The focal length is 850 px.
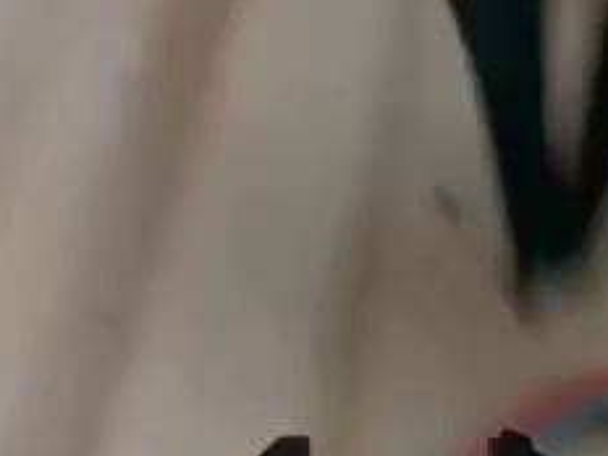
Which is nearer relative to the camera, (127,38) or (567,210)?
(567,210)

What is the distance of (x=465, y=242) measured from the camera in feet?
0.58

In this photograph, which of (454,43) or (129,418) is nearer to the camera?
(129,418)

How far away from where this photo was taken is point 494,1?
0.406 ft

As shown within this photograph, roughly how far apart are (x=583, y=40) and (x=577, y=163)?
0.09m

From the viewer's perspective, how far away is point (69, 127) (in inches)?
8.42

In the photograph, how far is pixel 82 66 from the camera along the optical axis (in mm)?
226

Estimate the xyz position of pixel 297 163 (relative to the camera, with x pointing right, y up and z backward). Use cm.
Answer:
(-0.1, 1.4, -19.7)

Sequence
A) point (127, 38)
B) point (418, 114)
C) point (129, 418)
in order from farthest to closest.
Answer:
1. point (127, 38)
2. point (418, 114)
3. point (129, 418)

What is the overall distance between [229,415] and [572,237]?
7.2 centimetres

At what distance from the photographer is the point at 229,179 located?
0.644ft

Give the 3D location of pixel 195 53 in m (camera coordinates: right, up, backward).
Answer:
(-0.028, 0.043, -0.223)

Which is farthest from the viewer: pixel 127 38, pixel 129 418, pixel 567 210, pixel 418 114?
pixel 127 38

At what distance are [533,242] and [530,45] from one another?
29 millimetres

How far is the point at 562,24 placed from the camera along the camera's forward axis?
20.7 centimetres

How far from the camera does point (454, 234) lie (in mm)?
179

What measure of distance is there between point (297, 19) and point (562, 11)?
0.214 feet

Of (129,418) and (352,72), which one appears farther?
(352,72)

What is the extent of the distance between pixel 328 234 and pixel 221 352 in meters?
0.04

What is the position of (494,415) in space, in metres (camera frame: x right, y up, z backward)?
(0.035, -0.035, -0.154)

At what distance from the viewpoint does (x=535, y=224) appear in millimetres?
130

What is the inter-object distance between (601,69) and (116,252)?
4.29 inches

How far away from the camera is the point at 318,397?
0.16 m
